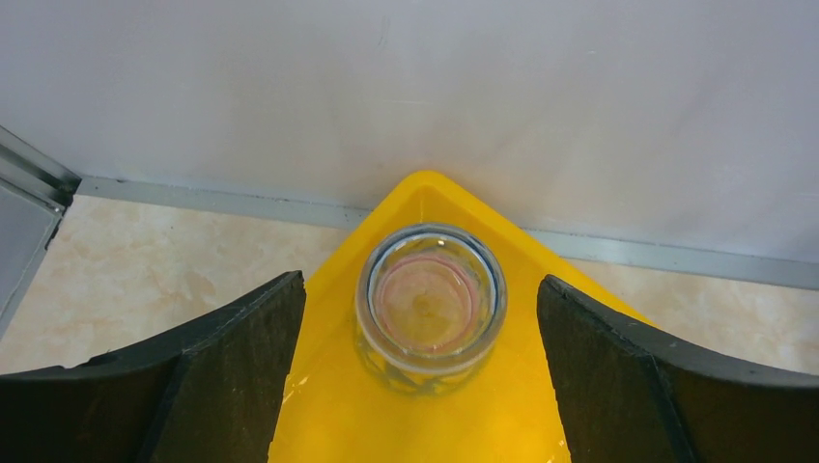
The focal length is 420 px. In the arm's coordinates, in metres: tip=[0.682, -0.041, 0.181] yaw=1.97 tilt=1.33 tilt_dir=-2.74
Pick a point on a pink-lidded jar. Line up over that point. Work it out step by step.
Pink-lidded jar: at (431, 294)
Spot straight below the gripper: (417, 311)
Offset right in the image ≈ 0.007 m
Offset up in the image ≈ 0.008 m
Image right, in the arm's axes = (cos(yaw), sin(yaw)) = (cos(1.97), sin(1.97)) = (-0.389, 0.921)
Image up, in the arm's axes = (-sin(yaw), cos(yaw)) = (-0.921, -0.389)
Move = offset right · image right + offset up · image up = 0.007 · (-0.389, 0.921) + 0.008 · (-0.921, -0.389) = (-0.010, 0.003) m
New position = tip + move = (0.682, -0.041) + (-0.010, 0.003) = (0.672, -0.038) m
Length of the move = √((-0.010)² + 0.003²) = 0.010 m
Lined up before moving (within 0.02 m)? 0.010 < 0.02, so yes
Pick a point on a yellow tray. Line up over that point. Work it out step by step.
Yellow tray: at (351, 420)
Spot straight below the gripper: (417, 311)
Offset right in the image ≈ -0.043 m
Offset up in the image ≈ -0.038 m
Image right, in the arm's axes = (cos(yaw), sin(yaw)) = (cos(1.97), sin(1.97)) = (-0.389, 0.921)
Image up, in the arm's axes = (-sin(yaw), cos(yaw)) = (-0.921, -0.389)
Move = offset right · image right + offset up · image up = -0.043 · (-0.389, 0.921) + (-0.038) · (-0.921, -0.389) = (0.052, -0.025) m
New position = tip + move = (0.682, -0.041) + (0.052, -0.025) = (0.734, -0.066) m
Length of the move = √(0.052² + (-0.025)²) = 0.058 m
Lined up before moving (within 0.02 m)? 0.058 ≥ 0.02, so no
